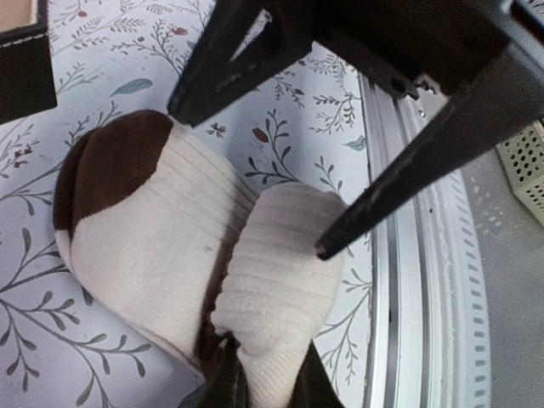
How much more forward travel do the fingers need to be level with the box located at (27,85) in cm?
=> Close to 4.4cm.
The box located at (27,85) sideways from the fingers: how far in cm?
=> Approximately 11.1cm to the left.
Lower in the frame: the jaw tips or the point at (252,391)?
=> In the frame, the point at (252,391) appears lower than the jaw tips.
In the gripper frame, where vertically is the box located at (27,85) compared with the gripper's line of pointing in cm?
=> About 9.4cm up.
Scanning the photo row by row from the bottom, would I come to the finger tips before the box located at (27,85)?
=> Yes.
